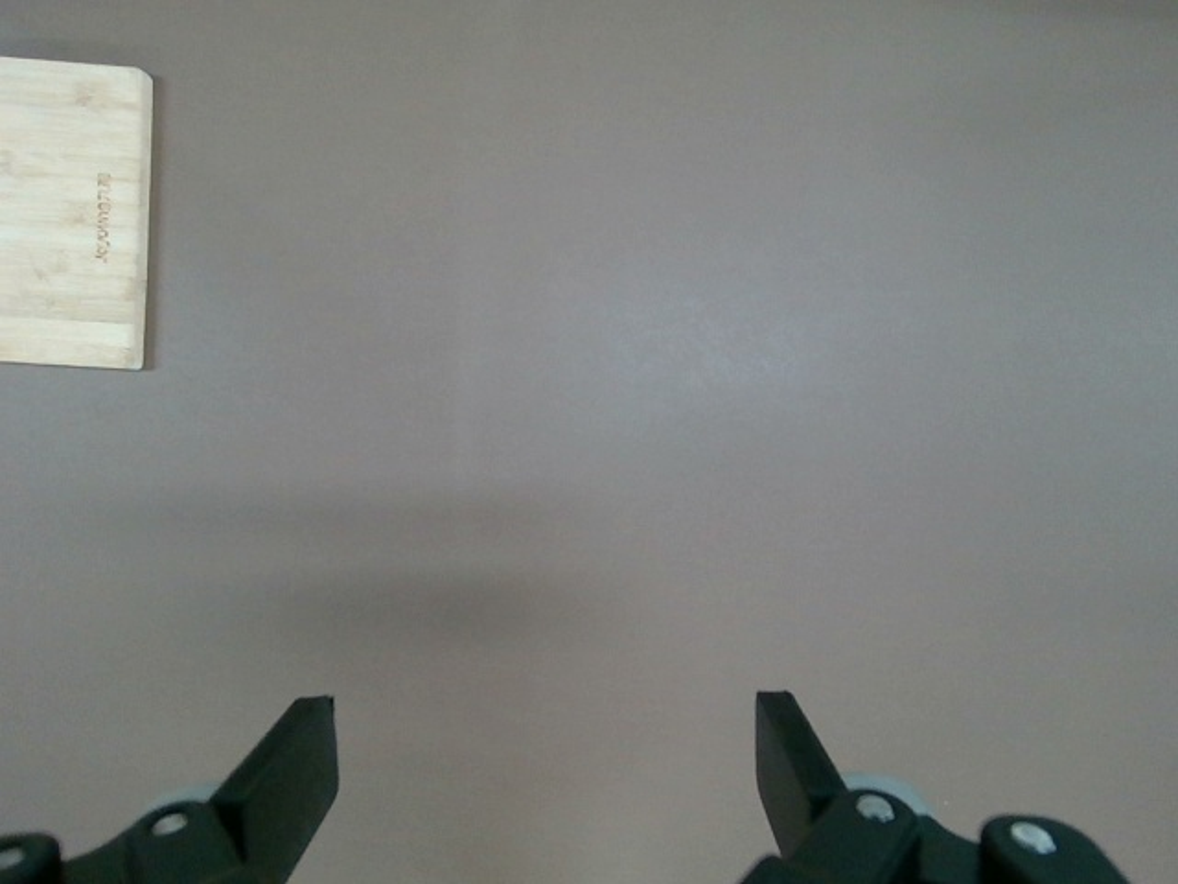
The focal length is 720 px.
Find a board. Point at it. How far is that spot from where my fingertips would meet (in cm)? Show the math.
Where the fingertips would meet: pixel (546, 704), depth ≈ 16.4 cm
Board: pixel (76, 120), depth ≈ 56.1 cm
Ahead = object depth - fingertip depth = 56.1 - 16.4 = 39.7 cm
Right of the fingertips ≈ -40.0 cm
Down from the fingertips ≈ -31.8 cm
Straight-line distance = sqrt(ahead^2 + right^2 + down^2) = sqrt(39.7^2 + (-40.0)^2 + (-31.8)^2) = 64.7 cm
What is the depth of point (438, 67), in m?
0.578
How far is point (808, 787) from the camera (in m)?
0.114
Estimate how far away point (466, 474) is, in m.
0.595
